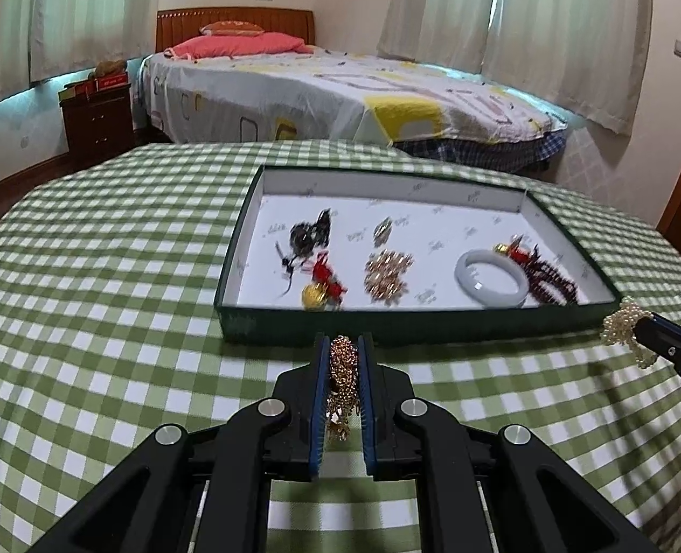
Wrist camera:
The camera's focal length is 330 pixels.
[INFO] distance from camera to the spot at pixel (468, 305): 24.8 centimeters
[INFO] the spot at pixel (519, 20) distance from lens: 115.1 centimeters
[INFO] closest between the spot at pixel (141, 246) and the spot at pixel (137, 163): the spot at pixel (141, 246)
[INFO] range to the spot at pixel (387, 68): 125.8 centimeters
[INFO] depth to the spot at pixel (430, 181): 36.0 centimeters
